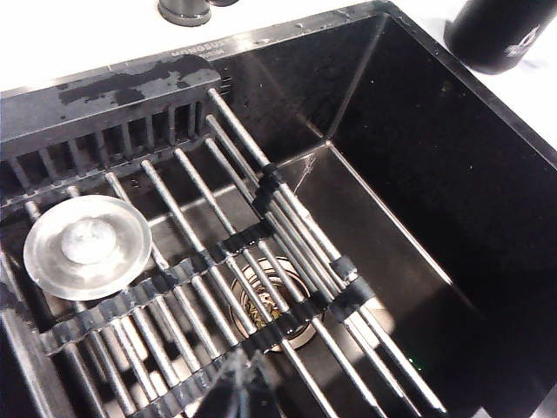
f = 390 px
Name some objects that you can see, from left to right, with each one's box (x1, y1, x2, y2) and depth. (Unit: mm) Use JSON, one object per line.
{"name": "metal sink drain strainer", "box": [23, 195, 151, 300], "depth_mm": 290}
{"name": "black sink", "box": [122, 2, 557, 418], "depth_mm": 487}
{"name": "metal sink drain strainer", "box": [230, 257, 315, 352], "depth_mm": 446}
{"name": "black bottle", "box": [444, 0, 557, 74], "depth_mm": 409}

